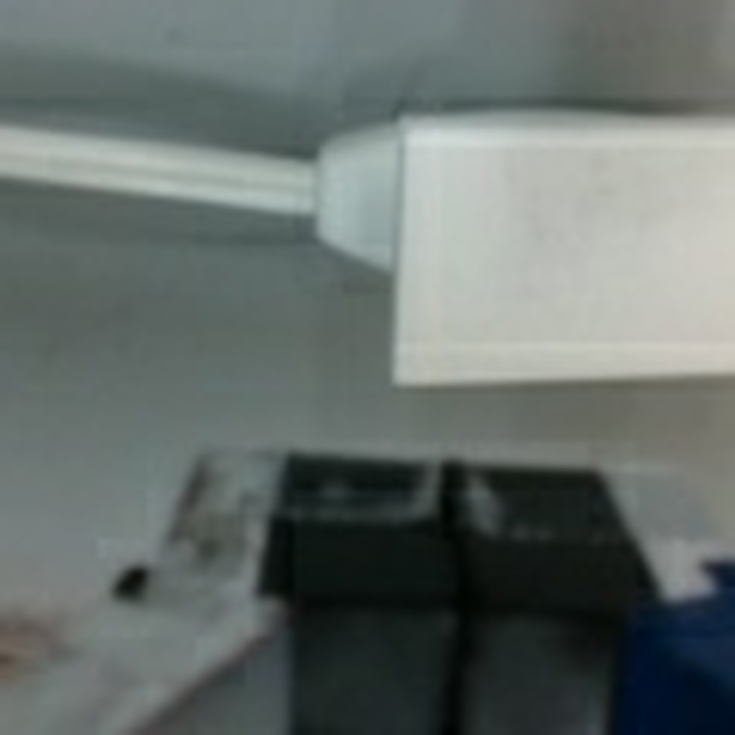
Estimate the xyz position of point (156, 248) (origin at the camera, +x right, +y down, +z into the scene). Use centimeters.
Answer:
(-3.5, -2.1, 13.4)

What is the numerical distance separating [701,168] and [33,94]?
0.085 metres

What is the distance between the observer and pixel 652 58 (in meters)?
0.117

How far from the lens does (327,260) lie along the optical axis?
13.3cm

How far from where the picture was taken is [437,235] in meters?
0.104

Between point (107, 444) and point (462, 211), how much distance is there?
0.256 feet

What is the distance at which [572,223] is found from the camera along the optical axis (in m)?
0.103

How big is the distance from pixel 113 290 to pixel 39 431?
0.096ft

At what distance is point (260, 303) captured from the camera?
0.137 meters

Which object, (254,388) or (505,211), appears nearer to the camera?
(505,211)

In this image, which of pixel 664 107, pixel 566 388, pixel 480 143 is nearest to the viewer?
pixel 480 143

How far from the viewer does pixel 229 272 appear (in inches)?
5.32

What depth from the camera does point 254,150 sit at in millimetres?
125

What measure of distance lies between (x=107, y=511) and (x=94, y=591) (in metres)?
0.018

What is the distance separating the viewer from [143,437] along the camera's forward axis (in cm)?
15.0

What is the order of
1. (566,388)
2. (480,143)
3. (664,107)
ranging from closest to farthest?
(480,143), (664,107), (566,388)

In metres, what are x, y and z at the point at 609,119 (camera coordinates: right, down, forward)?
(0.027, -0.036, 0.120)

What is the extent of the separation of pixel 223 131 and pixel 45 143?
0.073 feet

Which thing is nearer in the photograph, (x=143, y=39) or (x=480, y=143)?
(x=480, y=143)

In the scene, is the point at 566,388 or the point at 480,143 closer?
the point at 480,143

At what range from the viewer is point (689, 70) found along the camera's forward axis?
0.386 feet

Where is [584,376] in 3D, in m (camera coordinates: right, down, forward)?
(0.023, -0.002, 0.111)

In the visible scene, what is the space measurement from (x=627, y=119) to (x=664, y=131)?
23 mm
